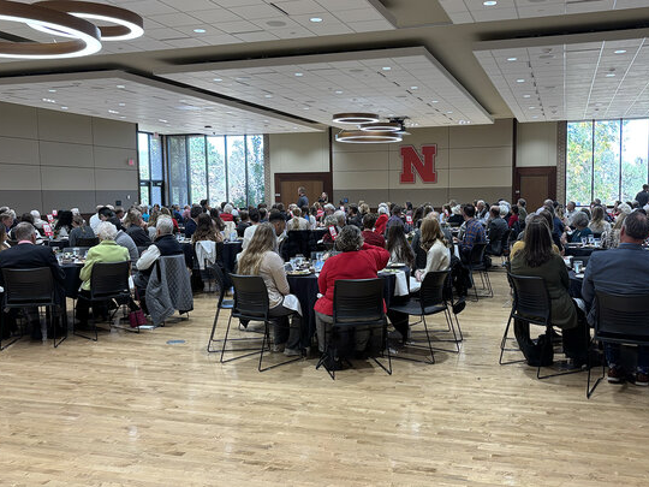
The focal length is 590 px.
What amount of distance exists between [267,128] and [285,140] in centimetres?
324

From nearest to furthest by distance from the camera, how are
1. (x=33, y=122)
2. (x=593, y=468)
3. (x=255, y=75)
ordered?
(x=593, y=468)
(x=255, y=75)
(x=33, y=122)

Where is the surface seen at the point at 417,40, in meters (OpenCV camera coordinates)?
(1.73, -3.76, 10.75)

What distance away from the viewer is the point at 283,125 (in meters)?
20.7

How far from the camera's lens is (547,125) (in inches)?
825

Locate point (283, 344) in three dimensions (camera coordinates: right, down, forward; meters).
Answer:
(-0.43, 1.07, 6.26)

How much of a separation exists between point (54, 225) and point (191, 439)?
10717 mm

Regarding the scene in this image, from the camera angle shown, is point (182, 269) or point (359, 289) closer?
point (359, 289)

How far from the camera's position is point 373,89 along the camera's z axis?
13.4 m

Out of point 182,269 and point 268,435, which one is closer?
point 268,435

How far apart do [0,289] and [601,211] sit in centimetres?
855

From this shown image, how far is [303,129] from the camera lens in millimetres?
21862

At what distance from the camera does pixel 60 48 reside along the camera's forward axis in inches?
283

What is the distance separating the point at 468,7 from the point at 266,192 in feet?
58.3

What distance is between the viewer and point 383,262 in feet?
18.3

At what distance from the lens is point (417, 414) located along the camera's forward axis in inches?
170

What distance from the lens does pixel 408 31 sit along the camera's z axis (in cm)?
1010

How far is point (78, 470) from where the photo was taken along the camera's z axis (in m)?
3.66

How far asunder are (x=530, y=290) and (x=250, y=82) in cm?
928

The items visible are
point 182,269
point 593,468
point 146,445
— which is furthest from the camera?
point 182,269

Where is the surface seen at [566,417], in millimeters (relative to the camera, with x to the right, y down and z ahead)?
(1753, 1263, 4126)

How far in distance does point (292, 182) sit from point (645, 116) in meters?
13.5
